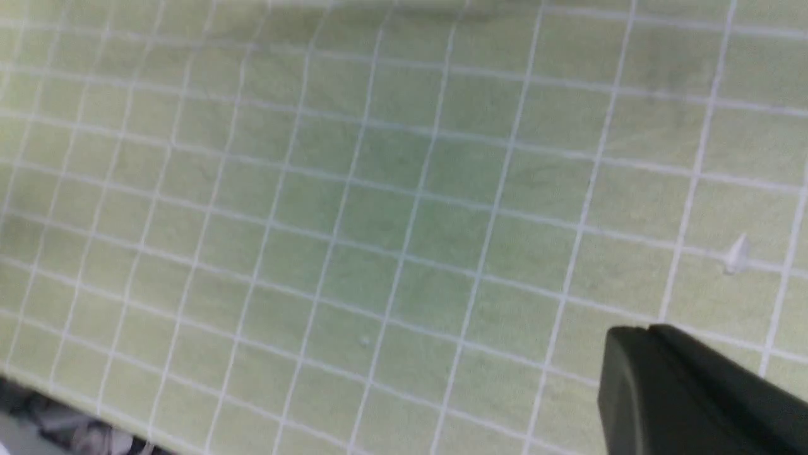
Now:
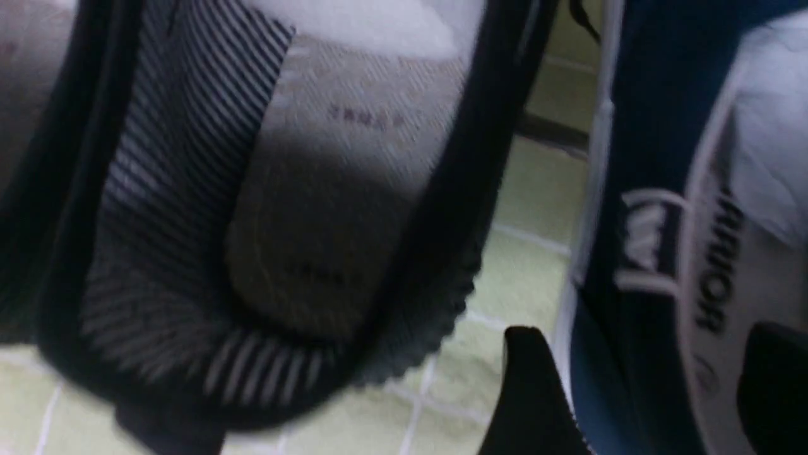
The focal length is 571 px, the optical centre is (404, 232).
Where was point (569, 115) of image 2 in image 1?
out of view
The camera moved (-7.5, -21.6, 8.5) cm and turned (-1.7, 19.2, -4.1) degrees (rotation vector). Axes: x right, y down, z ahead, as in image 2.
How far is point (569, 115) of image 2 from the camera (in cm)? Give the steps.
Match in image 1: out of view, so can't triangulate
Depth by eye ≈ 25.7 cm
